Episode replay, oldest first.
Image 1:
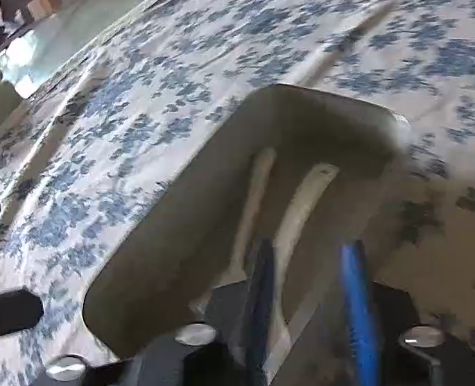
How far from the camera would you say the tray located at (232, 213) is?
~301 millimetres

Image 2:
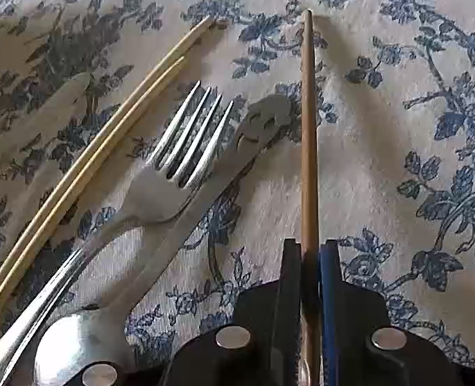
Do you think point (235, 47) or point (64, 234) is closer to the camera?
point (64, 234)

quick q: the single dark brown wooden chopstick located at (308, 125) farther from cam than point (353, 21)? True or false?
false

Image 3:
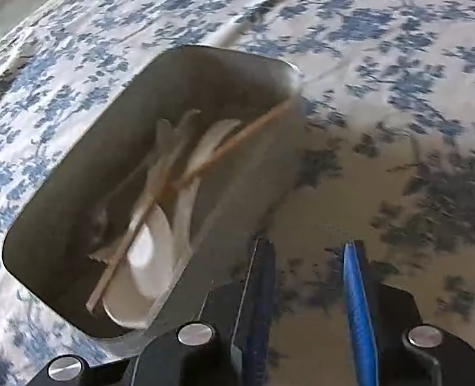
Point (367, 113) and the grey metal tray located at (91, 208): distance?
~211 millimetres

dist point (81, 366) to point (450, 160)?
~258 millimetres

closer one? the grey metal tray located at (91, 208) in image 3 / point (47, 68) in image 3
the grey metal tray located at (91, 208) in image 3

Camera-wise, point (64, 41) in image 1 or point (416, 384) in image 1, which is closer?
point (416, 384) in image 1

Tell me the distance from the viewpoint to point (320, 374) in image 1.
~217 millimetres

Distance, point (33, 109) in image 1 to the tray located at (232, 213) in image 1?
~355 millimetres

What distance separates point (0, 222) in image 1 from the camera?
~386 millimetres

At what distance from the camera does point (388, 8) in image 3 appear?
~379 millimetres

